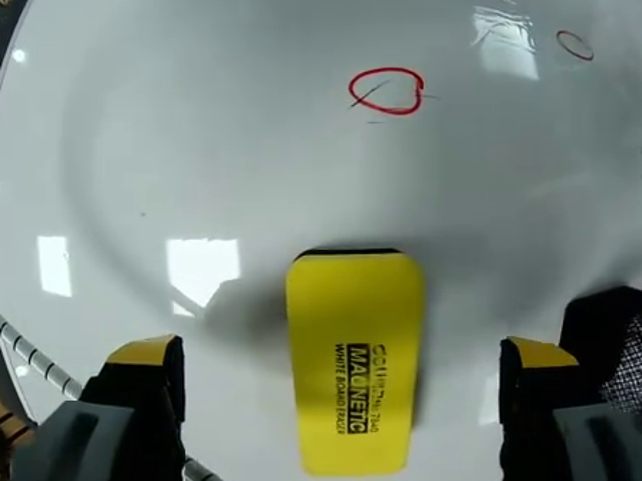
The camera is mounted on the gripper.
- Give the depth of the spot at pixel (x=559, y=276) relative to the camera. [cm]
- Approximately 12.6 centimetres.
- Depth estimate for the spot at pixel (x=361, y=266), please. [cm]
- I'd estimate 10.5 centimetres.
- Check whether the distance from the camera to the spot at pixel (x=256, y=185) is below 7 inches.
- Yep
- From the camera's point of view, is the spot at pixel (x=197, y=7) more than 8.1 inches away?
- Nope
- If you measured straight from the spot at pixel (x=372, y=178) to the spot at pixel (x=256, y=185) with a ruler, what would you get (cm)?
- approx 5.1 centimetres
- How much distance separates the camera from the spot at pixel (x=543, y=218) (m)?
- 0.124 metres from the camera.
